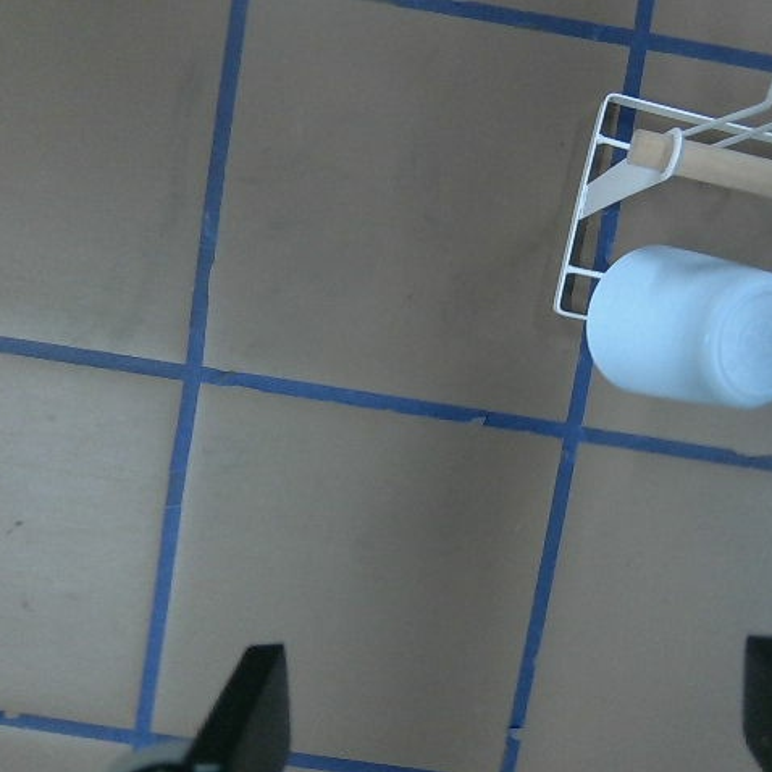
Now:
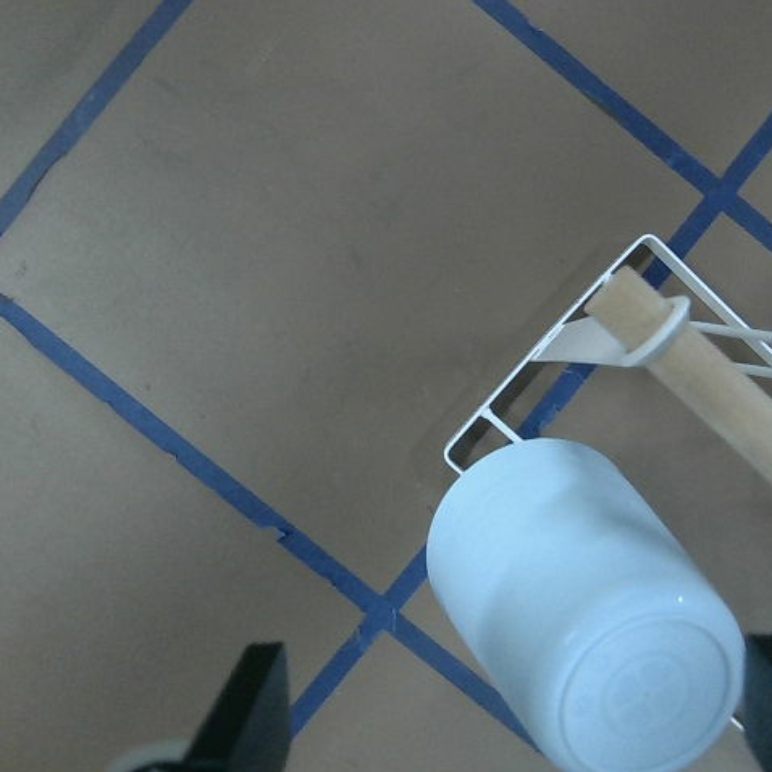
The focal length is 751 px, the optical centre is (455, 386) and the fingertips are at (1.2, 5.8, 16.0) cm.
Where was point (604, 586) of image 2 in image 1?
[710, 301]
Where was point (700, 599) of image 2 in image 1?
[764, 279]
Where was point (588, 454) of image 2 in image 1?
[655, 248]
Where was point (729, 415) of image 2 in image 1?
[730, 174]
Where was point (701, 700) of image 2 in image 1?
out of view
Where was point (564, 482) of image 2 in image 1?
[654, 267]
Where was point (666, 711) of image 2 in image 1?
out of view
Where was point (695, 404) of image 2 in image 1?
[710, 179]
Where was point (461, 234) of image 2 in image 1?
[488, 165]
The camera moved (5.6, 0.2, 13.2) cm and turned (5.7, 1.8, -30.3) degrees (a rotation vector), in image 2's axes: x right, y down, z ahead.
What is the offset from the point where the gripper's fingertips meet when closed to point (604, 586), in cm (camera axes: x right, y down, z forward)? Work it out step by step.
In image 1: (710, 301)
Lens distortion: small
With the camera's turn undone = (710, 301) rotated by (-5.7, -1.8, 30.3) degrees = (674, 506)
Disparity in y = 506 - 586 = -80 px
Pixels from centre = 506 - 386 = 120 px
Depth = (focal length × move down - pixels from centre × move ahead) / disparity = (751 × 0.2 - 120 × 13.2) / (-80) = (150.2 - 1584) / (-80) = -1433.8 / (-80) = 17.9 cm
Right of the camera = (x - centre x) × depth / focal length = (604 - 455) × 17.9 / 751 = 3.6 cm
Down from the camera = (y - centre y) × depth / focal length = (586 - 386) × 17.9 / 751 = 4.8 cm
From the fingertips = (right, down, depth) - fingertips = (3.6, 4.8, 17.9) - (1.2, 5.8, 16.0) = (2.4, -1.0, 1.9) cm
Between the fingers? no
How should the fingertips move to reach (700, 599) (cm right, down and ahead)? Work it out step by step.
In image 1: (764, 279)
Lens distortion: small
With the camera's turn undone = (764, 279) rotated by (-5.7, -1.8, 30.3) degrees = (731, 514)
Disparity in y = 514 - 599 = -85 px
Pixels from centre = 514 - 386 = 128 px
Depth = (focal length × move down - pixels from centre × move ahead) / disparity = (751 × 0.2 - 128 × 13.2) / (-85) = (150.2 - 1689.6) / (-85) = -1539.4 / (-85) = 18.1 cm
Right of the camera = (x - centre x) × depth / focal length = (700 - 455) × 18.1 / 751 = 5.9 cm
Down from the camera = (y - centre y) × depth / focal length = (599 - 386) × 18.1 / 751 = 5.1 cm
From the fingertips = (right, down, depth) - fingertips = (5.9, 5.1, 18.1) - (1.2, 5.8, 16.0) = (4.7, -0.7, 2.1) cm
Between the fingers? no
